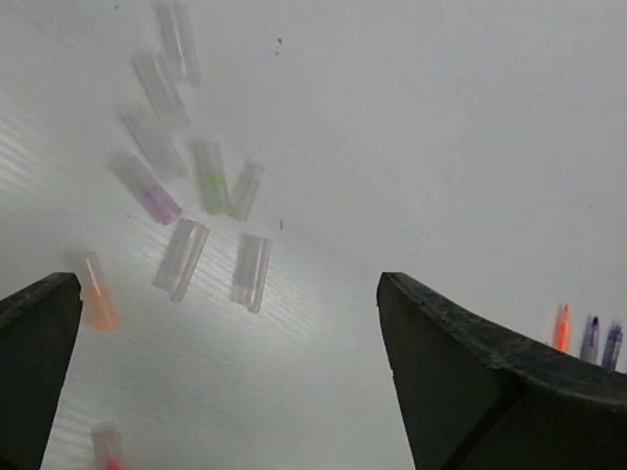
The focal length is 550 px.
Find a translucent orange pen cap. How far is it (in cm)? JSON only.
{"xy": [100, 306], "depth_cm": 27.6}
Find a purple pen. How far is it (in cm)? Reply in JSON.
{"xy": [589, 338], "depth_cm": 46.7}
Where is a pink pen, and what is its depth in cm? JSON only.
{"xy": [107, 439], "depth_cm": 28.0}
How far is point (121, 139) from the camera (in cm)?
27.8
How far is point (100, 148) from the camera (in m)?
0.273
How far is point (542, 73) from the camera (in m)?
0.425
